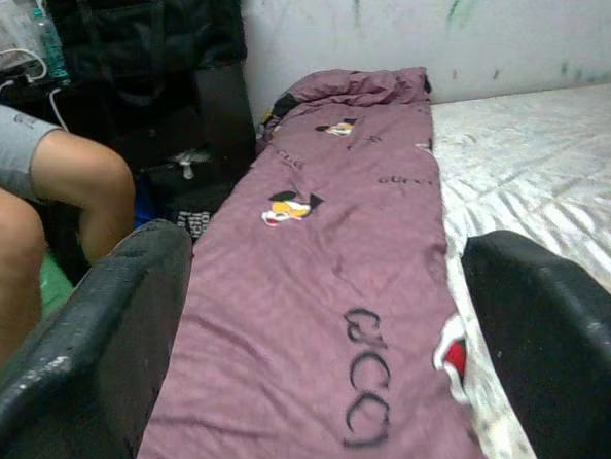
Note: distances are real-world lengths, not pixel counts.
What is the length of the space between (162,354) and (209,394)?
353 mm

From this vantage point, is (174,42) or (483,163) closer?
(483,163)

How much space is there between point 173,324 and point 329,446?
29.1 centimetres

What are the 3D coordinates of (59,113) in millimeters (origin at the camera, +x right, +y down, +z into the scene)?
(-653, -306, 1082)

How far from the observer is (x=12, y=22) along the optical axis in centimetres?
121.0

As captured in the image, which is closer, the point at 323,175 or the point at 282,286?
the point at 282,286

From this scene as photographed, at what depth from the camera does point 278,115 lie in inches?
53.99

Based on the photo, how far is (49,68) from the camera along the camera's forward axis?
1278 millimetres

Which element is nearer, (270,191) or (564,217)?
(564,217)

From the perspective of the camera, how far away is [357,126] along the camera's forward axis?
1122 mm

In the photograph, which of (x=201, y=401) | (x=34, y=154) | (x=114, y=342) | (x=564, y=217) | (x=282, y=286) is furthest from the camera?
(x=34, y=154)

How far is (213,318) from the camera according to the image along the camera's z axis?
20.00 inches

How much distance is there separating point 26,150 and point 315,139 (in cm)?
64.8

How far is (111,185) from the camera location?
84.6 centimetres

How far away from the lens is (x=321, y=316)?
1.571 feet

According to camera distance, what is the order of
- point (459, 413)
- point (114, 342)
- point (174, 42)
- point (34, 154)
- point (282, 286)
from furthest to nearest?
point (174, 42) → point (34, 154) → point (282, 286) → point (459, 413) → point (114, 342)

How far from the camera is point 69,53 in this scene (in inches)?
41.42

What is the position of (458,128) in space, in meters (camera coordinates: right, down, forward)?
(0.396, -0.262, 1.079)

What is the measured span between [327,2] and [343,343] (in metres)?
1.17

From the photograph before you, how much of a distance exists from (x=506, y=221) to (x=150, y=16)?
89.6cm

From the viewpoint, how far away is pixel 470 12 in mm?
1225

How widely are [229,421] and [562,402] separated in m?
0.35

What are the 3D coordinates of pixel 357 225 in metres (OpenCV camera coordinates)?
(0.083, -0.005, 0.666)
